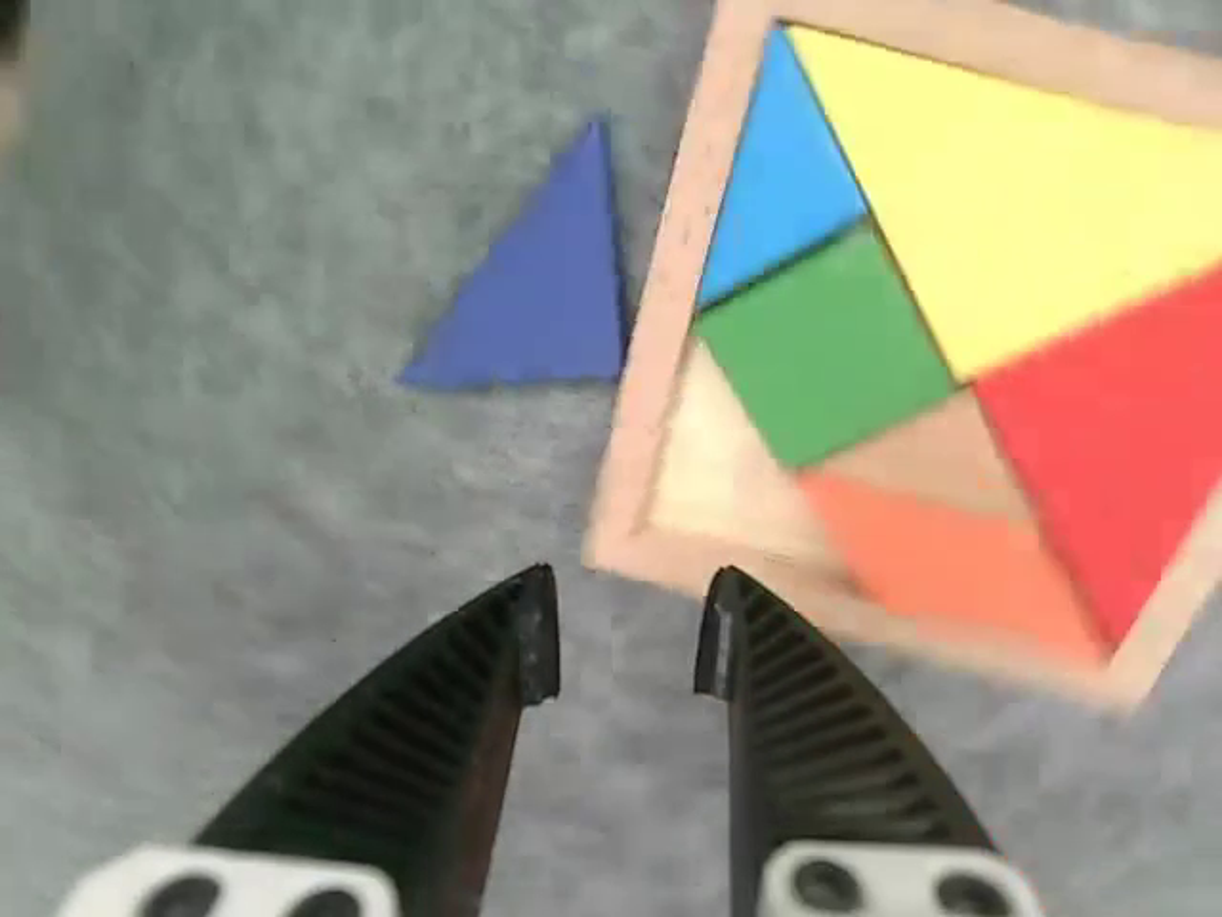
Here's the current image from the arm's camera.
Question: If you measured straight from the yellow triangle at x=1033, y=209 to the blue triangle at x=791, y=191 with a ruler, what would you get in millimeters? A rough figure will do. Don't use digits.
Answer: forty-two millimetres

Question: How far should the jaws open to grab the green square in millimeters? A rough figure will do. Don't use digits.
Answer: thirty-five millimetres

